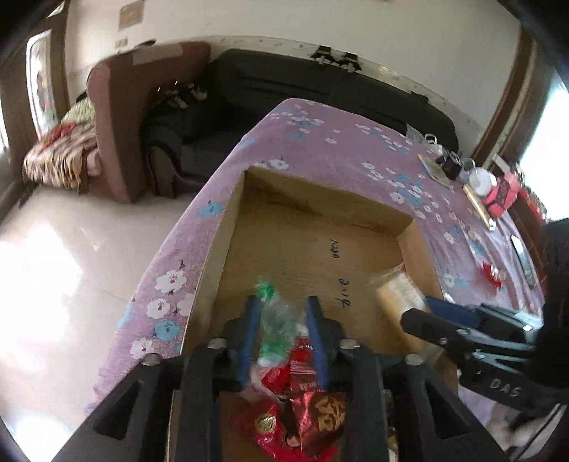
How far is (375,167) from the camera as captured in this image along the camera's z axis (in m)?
0.361

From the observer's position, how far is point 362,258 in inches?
8.37

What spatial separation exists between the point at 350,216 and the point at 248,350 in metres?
0.196

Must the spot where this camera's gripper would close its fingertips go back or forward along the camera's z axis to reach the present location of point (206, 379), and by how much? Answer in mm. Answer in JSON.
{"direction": "back", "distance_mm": 74}

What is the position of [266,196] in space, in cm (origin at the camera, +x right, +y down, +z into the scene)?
(-1.5, -5.0, 22.0)

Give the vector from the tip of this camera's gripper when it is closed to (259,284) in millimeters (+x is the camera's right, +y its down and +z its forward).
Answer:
(-17, -3, 41)

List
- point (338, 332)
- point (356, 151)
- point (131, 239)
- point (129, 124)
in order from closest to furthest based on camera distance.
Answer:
point (338, 332) → point (356, 151) → point (129, 124) → point (131, 239)

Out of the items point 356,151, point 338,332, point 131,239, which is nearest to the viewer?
point 338,332

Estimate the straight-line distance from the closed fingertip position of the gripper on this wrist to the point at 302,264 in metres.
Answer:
0.068

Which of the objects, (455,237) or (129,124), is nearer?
(455,237)

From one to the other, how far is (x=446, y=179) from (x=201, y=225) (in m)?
0.574

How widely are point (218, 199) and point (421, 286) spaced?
0.778 ft

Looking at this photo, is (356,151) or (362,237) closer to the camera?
(362,237)

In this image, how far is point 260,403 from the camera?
0.108 metres

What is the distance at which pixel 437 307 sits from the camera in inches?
5.51

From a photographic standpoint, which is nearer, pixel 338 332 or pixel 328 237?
pixel 338 332

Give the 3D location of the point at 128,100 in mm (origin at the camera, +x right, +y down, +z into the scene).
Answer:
(-738, -702, 684)

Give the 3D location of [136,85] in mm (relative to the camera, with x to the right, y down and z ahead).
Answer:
(-706, -779, 671)

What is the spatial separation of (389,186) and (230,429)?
0.379 metres

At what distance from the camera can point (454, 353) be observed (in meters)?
0.088

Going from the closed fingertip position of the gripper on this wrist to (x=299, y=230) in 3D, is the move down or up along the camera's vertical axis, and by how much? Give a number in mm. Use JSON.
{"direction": "up", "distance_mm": 49}

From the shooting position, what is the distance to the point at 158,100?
0.847 m

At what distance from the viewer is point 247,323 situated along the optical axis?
90 mm

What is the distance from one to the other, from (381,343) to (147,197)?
1459mm

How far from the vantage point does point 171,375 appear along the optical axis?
63mm

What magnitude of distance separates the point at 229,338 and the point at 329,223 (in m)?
0.178

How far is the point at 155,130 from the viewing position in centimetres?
88.4
